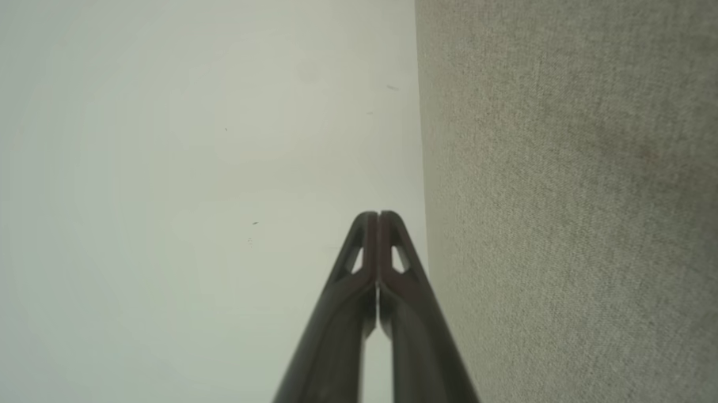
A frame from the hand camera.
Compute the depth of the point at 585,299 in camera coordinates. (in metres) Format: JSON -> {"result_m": 0.132}
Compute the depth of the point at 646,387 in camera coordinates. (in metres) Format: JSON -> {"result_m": 0.106}
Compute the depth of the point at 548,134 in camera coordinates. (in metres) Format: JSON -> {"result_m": 0.143}
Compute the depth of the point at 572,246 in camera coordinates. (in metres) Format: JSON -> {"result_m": 0.136}
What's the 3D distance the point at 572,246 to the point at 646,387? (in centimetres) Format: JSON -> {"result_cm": 4.8}
